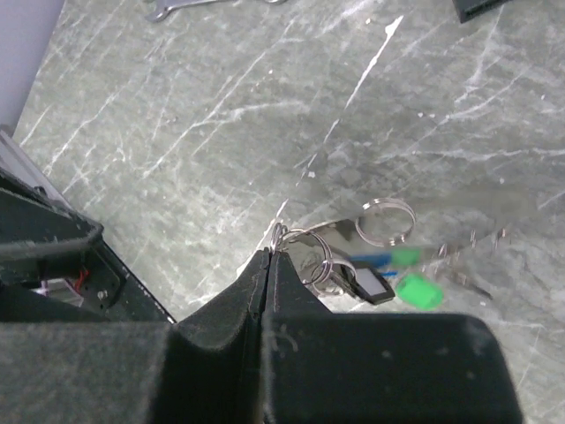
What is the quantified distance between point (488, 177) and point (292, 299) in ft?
0.99

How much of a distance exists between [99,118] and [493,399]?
2.045 feet

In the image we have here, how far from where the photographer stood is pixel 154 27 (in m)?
0.51

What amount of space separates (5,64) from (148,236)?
1.285 ft

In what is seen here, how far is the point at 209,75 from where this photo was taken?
0.47 metres

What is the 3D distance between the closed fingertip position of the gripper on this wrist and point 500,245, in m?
0.26

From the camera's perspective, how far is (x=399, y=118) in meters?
0.37

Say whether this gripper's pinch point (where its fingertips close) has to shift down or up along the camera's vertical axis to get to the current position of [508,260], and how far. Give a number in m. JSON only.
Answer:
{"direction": "down", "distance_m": 0.023}

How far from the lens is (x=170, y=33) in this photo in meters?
0.50

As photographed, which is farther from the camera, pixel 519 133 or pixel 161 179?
pixel 161 179

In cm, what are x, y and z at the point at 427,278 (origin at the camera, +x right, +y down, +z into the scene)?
(13.5, 6.2, 35.4)

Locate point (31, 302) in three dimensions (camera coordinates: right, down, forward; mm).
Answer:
(-148, 53, 226)

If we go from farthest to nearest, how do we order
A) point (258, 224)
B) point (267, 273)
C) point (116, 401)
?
1. point (258, 224)
2. point (267, 273)
3. point (116, 401)

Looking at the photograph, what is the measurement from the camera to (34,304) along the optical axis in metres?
0.22

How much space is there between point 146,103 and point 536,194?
1.530 feet

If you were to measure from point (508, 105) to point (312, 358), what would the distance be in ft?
1.20

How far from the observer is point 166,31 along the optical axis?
503 mm

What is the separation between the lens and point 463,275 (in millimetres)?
340

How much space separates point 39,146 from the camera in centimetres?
63.2

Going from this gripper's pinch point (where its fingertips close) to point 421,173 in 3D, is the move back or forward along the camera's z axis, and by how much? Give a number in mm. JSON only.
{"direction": "forward", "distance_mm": 208}

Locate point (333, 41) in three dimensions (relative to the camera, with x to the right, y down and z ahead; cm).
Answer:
(5.3, -17.9, 39.8)

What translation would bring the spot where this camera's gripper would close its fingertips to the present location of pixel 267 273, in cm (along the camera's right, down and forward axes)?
(-0.1, 0.0, -3.4)

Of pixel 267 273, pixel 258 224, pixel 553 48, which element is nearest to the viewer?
pixel 267 273

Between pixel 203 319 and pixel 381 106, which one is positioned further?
pixel 381 106

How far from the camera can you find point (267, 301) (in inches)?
3.64

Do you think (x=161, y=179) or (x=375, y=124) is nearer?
(x=375, y=124)

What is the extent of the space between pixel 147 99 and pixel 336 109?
0.27m
